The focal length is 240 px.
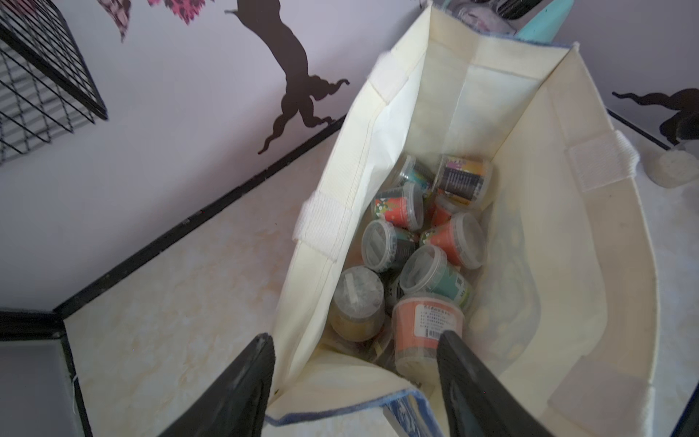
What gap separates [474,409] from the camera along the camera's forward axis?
0.070m

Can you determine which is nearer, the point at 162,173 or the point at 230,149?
the point at 162,173

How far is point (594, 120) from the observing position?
0.194 metres

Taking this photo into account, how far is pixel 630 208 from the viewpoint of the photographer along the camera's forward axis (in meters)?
0.164

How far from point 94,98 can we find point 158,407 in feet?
1.303

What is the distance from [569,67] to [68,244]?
677 mm

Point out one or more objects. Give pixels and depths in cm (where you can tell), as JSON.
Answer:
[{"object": "orange-labelled jar", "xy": [427, 325], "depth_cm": 25.4}, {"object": "small clear lidded seed jars", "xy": [453, 241]}]

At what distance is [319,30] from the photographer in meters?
0.433

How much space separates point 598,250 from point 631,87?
27.89 inches

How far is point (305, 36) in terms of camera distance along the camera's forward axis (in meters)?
0.423

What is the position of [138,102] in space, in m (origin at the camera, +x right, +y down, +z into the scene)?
(-0.285, -0.135, 0.325)

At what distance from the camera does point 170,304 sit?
0.411 m

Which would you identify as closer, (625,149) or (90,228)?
(625,149)

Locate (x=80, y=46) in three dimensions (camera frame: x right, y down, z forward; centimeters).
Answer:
(-29.0, -16.3, 25.9)

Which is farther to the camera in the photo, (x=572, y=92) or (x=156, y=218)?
(x=156, y=218)

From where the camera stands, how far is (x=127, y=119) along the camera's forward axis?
0.330 metres

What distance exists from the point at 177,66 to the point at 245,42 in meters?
0.101

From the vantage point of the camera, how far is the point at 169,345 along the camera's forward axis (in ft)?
1.270
